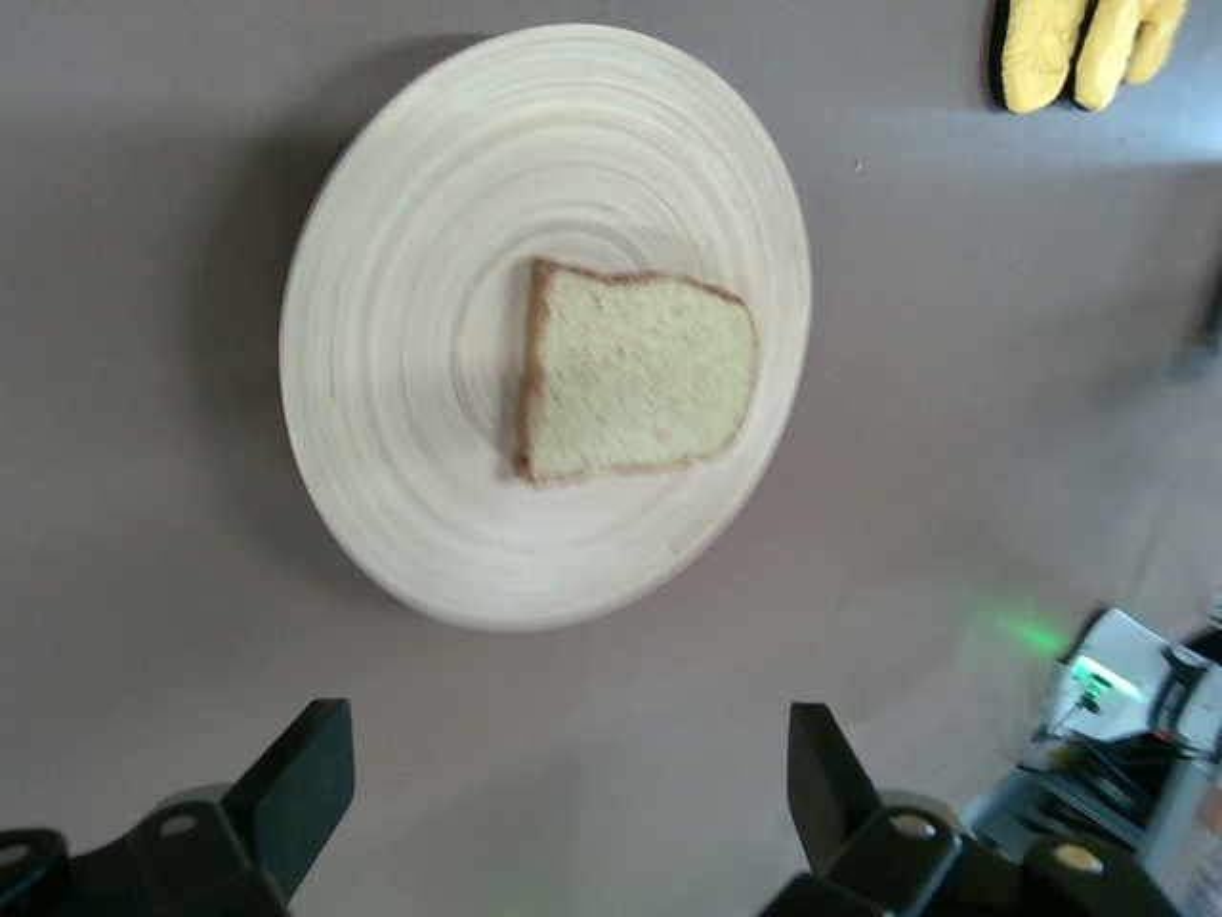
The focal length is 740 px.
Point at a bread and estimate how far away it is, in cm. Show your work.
Pixel: (638, 383)
Edge pixels: (630, 470), (648, 274)
Size in the image = sqrt((648 - 630)^2 + (470 - 274)^2) = 197 px
Actual size ≈ 11.0 cm
Distance from the camera = focal length * actual size / size in the image = 740 * 11.0 / 197 = 41.3 cm
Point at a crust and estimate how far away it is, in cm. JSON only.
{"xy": [545, 268], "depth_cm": 37.4}
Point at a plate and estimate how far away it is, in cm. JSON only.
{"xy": [583, 144], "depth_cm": 36.1}
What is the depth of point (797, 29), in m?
0.437
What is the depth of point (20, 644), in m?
0.315
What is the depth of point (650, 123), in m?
0.370
